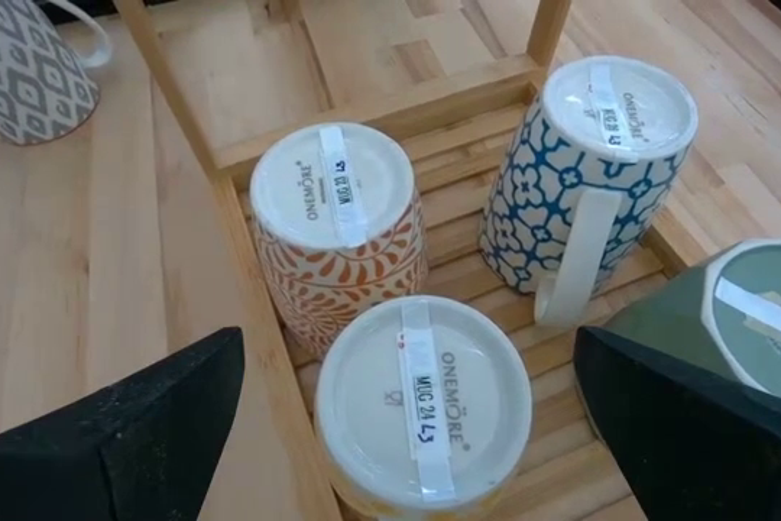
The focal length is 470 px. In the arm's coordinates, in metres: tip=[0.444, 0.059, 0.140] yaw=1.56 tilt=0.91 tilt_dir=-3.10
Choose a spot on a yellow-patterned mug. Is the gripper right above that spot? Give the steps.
Yellow-patterned mug: pixel (421, 398)
Going straight down, the gripper lands at: (415, 392)
Error right in the image: about 0.001 m
Error up in the image: about -0.002 m
Image right, in the arm's axes = (cos(yaw), sin(yaw)) = (cos(1.56), sin(1.56)) = (0.011, 1.000)
Image up, in the arm's axes = (-sin(yaw), cos(yaw)) = (-1.000, 0.011)
Move = error right * image right + error up * image up = 0.001 * (0.011, 1.000) + (-0.002) * (-1.000, 0.011) = (0.002, 0.001) m
Goal = tip + move = (0.444, 0.059) + (0.002, 0.001) = (0.446, 0.060) m
Distance to move = sqrt(0.002^2 + 0.001^2) = 0.002 m
Lined up (within 0.02 m)? 0.002 < 0.02, so yes
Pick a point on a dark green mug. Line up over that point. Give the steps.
Dark green mug: pixel (765, 342)
Going straight down, the gripper lands at: (415, 392)
Error right in the image: about 0.121 m
Error up in the image: about 0.019 m
Image right, in the arm's axes = (cos(yaw), sin(yaw)) = (cos(1.56), sin(1.56)) = (0.011, 1.000)
Image up, in the arm's axes = (-sin(yaw), cos(yaw)) = (-1.000, 0.011)
Move = error right * image right + error up * image up = 0.121 * (0.011, 1.000) + 0.019 * (-1.000, 0.011) = (-0.018, 0.121) m
Goal = tip + move = (0.444, 0.059) + (-0.018, 0.121) = (0.426, 0.180) m
Distance to move = sqrt((-0.018)^2 + 0.121^2) = 0.122 m
Lined up to begin with (within 0.02 m)? 0.122 >= 0.02, so no
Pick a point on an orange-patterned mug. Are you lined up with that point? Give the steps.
Orange-patterned mug: pixel (339, 217)
Going straight down, the gripper lands at: (415, 392)
Error right in the image: about -0.026 m
Error up in the image: about 0.065 m
Image right, in the arm's axes = (cos(yaw), sin(yaw)) = (cos(1.56), sin(1.56)) = (0.011, 1.000)
Image up, in the arm's axes = (-sin(yaw), cos(yaw)) = (-1.000, 0.011)
Move = error right * image right + error up * image up = -0.026 * (0.011, 1.000) + 0.065 * (-1.000, 0.011) = (-0.065, -0.025) m
Goal = tip + move = (0.444, 0.059) + (-0.065, -0.025) = (0.379, 0.034) m
Distance to move = sqrt((-0.065)^2 + (-0.025)^2) = 0.070 m
Lined up (within 0.02 m)? 0.070 >= 0.02, so no
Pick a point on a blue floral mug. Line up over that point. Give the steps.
Blue floral mug: pixel (592, 167)
Going straight down, the gripper lands at: (415, 392)
Error right in the image: about 0.076 m
Error up in the image: about 0.092 m
Image right, in the arm's axes = (cos(yaw), sin(yaw)) = (cos(1.56), sin(1.56)) = (0.011, 1.000)
Image up, in the arm's axes = (-sin(yaw), cos(yaw)) = (-1.000, 0.011)
Move = error right * image right + error up * image up = 0.076 * (0.011, 1.000) + 0.092 * (-1.000, 0.011) = (-0.091, 0.077) m
Goal = tip + move = (0.444, 0.059) + (-0.091, 0.077) = (0.353, 0.136) m
Distance to move = sqrt((-0.091)^2 + 0.077^2) = 0.119 m
Lined up to begin with (within 0.02 m)? 0.119 >= 0.02, so no
